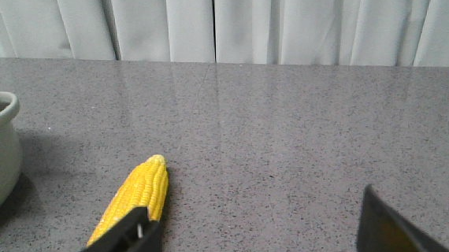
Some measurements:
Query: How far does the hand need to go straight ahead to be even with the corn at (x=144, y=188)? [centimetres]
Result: 23.2
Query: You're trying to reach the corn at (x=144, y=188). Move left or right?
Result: left
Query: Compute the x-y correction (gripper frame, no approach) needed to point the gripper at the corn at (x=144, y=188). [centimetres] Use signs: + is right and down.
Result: -10.7, 11.9
